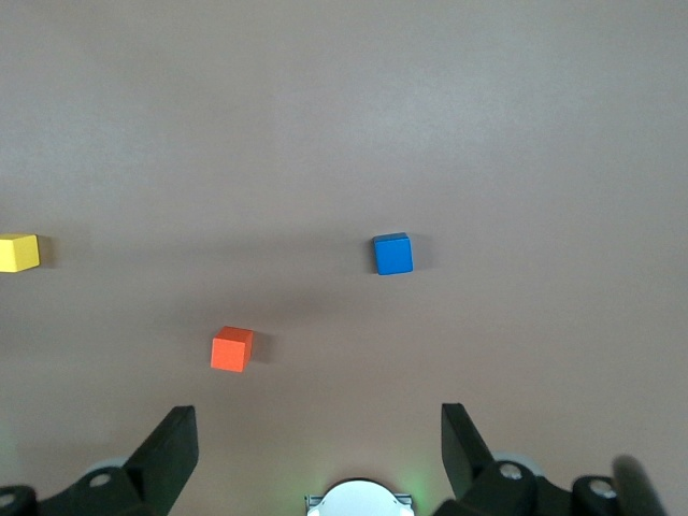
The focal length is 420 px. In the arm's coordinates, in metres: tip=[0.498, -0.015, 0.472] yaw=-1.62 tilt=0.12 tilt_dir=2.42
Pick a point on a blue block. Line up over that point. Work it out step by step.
Blue block: at (392, 247)
Spot straight below the gripper: (359, 234)
Error right in the picture ~ 0.049 m
Error up in the picture ~ -0.013 m
Picture right, in the arm's axes = (cos(yaw), sin(yaw)) = (cos(-1.62), sin(-1.62)) = (-0.049, -0.999)
Picture up, in the arm's axes = (-sin(yaw), cos(yaw)) = (0.999, -0.049)
Move = error right * picture right + error up * picture up = 0.049 * (-0.049, -0.999) + (-0.013) * (0.999, -0.049) = (-0.015, -0.048) m
Target = tip + move = (0.498, -0.015) + (-0.015, -0.048) = (0.483, -0.063) m
Distance to move = sqrt((-0.015)**2 + (-0.048)**2) = 0.050 m
Lined up to begin with (within 0.02 m)? 0.050 >= 0.02, so no
